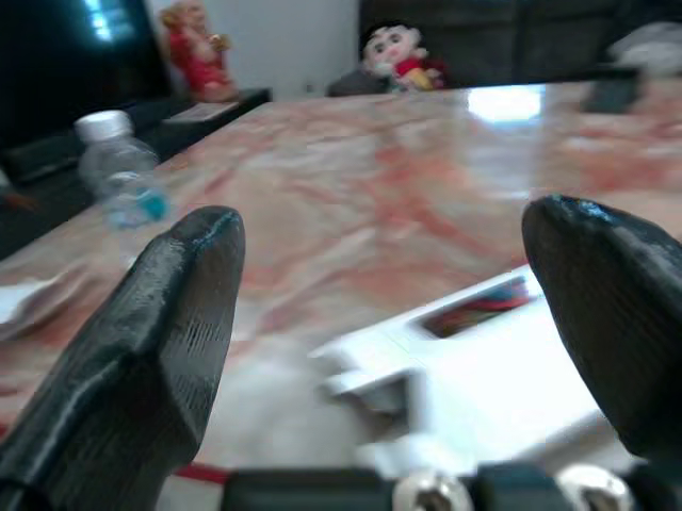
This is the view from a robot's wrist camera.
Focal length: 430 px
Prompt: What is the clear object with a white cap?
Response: Bottle

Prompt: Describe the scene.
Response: Two black gripper fingers are open over a glossy, marble-patterned table in reddish and cream tones. A blurry white object lies between them, and a clear capped bottle stands to the left. In the background are a dark screen, a red and gold figurine, and a doll with black hair.

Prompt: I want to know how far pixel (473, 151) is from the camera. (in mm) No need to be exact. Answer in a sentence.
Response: It's roughly 537 mm from the lens.

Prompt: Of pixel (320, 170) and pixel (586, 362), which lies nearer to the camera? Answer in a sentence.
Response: The nearer one is pixel (586, 362).

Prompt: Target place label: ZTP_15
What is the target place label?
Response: ZTP_15

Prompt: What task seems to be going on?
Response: A gripper with open black fingers seems to be approaching a white object on the table.

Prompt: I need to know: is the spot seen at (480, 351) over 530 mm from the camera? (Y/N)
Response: N

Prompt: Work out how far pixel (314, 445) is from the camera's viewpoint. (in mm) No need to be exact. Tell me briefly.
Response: Roughly 218 mm from the viewpoint.

